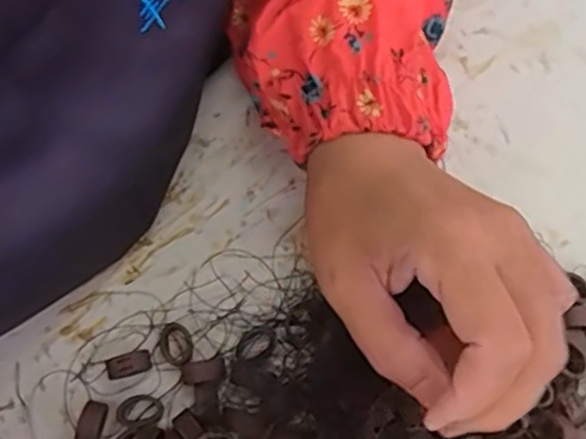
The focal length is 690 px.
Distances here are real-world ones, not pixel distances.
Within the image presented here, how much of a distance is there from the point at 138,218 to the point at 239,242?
52 millimetres

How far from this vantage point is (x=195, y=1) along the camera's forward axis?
0.288 metres

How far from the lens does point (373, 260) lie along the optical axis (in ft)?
0.842

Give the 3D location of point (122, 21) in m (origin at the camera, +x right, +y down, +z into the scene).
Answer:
(-0.066, -0.077, 0.266)

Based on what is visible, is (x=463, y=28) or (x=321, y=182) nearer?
(x=321, y=182)

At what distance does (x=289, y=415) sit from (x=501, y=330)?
0.130m

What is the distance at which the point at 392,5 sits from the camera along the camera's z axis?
0.299 metres

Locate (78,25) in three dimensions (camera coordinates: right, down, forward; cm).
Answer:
(-7.8, -7.1, 24.8)

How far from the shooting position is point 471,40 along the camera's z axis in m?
0.392

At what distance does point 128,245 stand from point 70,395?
7.7cm

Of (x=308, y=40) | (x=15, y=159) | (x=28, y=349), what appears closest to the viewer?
(x=15, y=159)

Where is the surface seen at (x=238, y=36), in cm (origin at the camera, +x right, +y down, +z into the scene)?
(-2.9, -9.8, 36.6)

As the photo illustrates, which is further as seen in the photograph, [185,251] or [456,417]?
[185,251]

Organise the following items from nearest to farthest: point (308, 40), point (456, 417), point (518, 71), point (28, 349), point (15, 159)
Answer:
point (456, 417)
point (15, 159)
point (308, 40)
point (28, 349)
point (518, 71)

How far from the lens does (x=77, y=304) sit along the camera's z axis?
0.340 metres

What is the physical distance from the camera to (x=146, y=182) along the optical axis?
325 mm

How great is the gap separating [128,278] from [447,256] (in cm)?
18.0

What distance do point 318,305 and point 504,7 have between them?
0.680ft

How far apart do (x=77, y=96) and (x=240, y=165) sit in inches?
4.56

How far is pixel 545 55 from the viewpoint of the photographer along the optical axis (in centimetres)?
39.3

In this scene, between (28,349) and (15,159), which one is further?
(28,349)

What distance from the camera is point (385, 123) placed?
284mm

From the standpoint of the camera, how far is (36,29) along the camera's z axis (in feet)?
0.760
